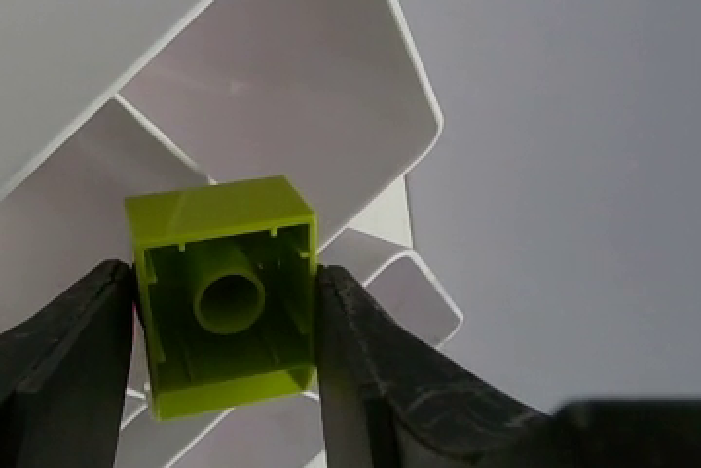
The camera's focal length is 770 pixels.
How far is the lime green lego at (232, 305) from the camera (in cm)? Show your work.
True size: about 4.1 cm
Edges: (217, 186), (245, 403)
Size in the image = sqrt((245 - 217)^2 + (403 - 186)^2) = 219 px
Distance from the camera = focal length * true size / size in the image = 770 * 4.1 / 219 = 14.4 cm
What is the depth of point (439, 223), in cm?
58.4
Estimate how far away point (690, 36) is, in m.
0.357
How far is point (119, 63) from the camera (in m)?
0.127
